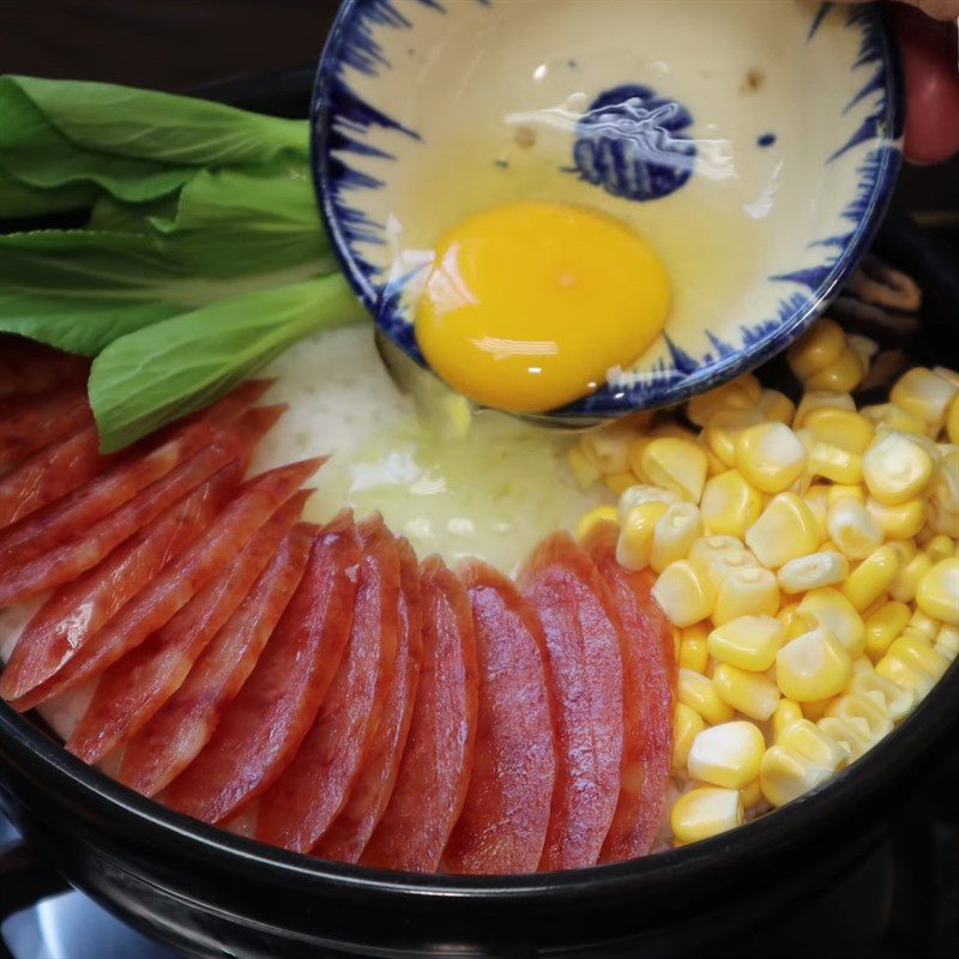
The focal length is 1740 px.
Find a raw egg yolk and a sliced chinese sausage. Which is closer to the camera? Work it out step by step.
Raw egg yolk: at (540, 303), depth ≈ 28.0 cm
Sliced chinese sausage: at (579, 698), depth ≈ 25.3 cm
Compare the depths: 25.3 < 28.0
Closer to the camera: sliced chinese sausage
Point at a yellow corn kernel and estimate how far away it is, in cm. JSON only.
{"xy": [783, 531], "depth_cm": 26.9}
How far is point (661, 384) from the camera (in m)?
0.280
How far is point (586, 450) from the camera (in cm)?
29.2
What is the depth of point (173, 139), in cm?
28.5
